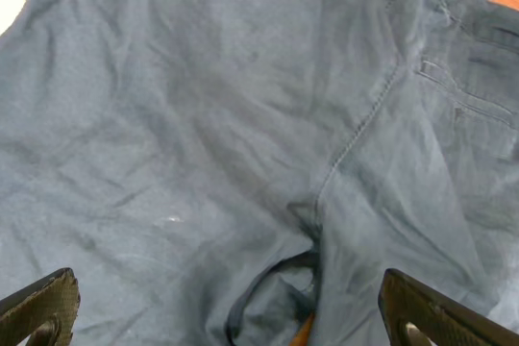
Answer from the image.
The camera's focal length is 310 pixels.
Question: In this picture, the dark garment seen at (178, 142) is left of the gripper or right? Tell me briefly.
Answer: The answer is left.

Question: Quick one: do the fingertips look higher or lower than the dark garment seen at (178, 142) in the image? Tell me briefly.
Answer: In the image, the fingertips appear lower than the dark garment seen at (178, 142).

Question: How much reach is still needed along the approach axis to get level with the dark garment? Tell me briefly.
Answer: 13.6 cm along the approach axis.

